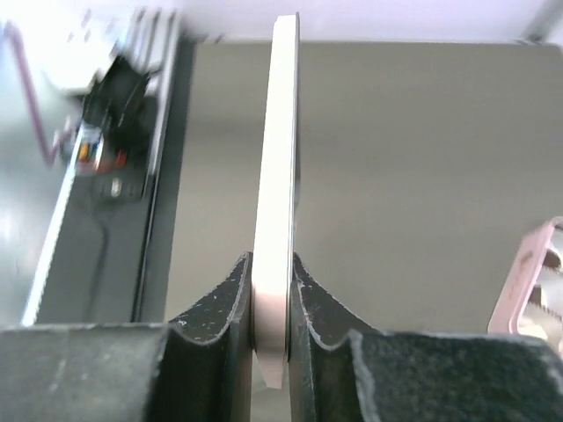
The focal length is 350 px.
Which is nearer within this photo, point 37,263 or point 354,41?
point 37,263

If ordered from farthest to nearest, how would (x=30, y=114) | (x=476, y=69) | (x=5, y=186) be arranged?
(x=476, y=69) > (x=30, y=114) > (x=5, y=186)

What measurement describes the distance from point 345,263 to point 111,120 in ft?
1.16

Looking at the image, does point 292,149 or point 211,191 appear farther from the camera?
point 211,191

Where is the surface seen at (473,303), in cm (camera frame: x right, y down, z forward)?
(25.0, 11.7, 44.4)

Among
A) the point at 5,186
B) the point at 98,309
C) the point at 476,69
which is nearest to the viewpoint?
the point at 98,309

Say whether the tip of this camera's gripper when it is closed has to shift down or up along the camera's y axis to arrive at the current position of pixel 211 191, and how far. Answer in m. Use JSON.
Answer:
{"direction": "up", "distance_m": 0.053}

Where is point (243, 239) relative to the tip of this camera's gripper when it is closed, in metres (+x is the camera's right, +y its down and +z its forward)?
(-0.049, 0.015, 0.324)

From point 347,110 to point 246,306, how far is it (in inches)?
21.09

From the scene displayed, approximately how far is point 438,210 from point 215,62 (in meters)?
0.45

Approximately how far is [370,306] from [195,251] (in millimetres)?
240

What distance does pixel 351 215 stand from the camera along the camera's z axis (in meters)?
0.49

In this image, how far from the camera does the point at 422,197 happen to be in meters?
0.51

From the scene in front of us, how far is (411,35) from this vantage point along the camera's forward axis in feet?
2.31

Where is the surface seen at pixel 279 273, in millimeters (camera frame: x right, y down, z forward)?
(-1, 19, 111)

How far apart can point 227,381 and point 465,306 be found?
47.0 cm

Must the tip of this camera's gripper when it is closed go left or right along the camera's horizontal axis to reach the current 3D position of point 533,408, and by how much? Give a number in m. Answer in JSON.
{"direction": "right", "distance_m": 0.025}

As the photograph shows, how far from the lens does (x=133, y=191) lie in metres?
0.49

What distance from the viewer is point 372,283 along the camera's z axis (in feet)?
1.48

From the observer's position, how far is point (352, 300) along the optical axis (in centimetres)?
44.1

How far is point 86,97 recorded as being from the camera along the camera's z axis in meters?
0.41

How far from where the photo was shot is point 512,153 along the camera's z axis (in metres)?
0.55

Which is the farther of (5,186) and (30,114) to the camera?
(30,114)

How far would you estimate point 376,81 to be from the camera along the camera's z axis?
606 mm

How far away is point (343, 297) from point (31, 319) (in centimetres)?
38.7

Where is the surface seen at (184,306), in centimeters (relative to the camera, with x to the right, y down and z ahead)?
(-12.2, 11.7, 43.3)

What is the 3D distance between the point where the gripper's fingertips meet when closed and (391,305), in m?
0.34
